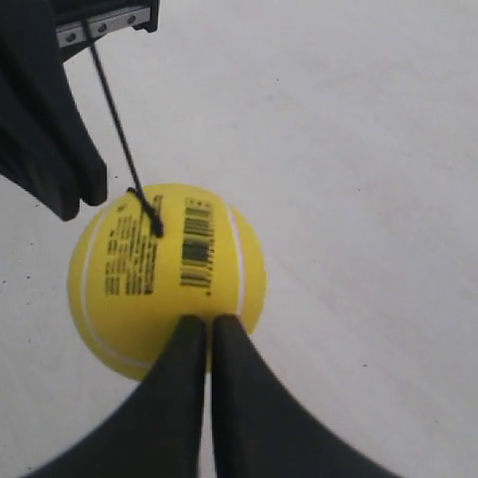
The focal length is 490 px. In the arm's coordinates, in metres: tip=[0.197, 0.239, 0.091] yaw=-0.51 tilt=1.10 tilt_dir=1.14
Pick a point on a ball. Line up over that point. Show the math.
Ball: at (165, 274)
Going straight down, the gripper lands at: (245, 474)
Error right in the picture ~ -0.009 m
Error up in the picture ~ 0.012 m
Picture right, in the arm's axes = (cos(yaw), sin(yaw)) = (cos(-0.51), sin(-0.51)) = (0.873, -0.488)
Picture up, in the arm's axes = (-sin(yaw), cos(yaw)) = (0.488, 0.873)
Move = error right * picture right + error up * picture up = -0.009 * (0.873, -0.488) + 0.012 * (0.488, 0.873) = (-0.002, 0.015) m
Goal = tip + move = (0.197, 0.239) + (-0.002, 0.015) = (0.195, 0.254) m
Length of the move = sqrt((-0.002)**2 + 0.015**2) = 0.015 m
Lined up before moving (within 0.02 m)? 0.015 < 0.02, so yes
